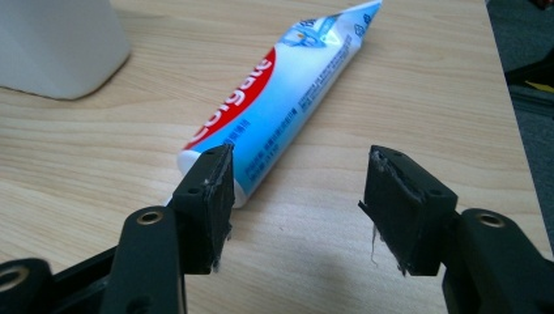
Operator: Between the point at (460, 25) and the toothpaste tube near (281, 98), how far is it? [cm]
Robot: 19.8
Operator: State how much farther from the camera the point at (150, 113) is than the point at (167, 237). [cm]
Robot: 12.4
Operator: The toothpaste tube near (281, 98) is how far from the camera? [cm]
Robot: 14.7
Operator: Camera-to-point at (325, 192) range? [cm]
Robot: 15.0
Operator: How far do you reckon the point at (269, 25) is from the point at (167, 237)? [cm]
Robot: 22.6
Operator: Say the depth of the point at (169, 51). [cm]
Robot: 22.5
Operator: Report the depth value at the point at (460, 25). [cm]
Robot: 24.0
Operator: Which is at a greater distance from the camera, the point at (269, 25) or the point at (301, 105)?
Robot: point at (269, 25)
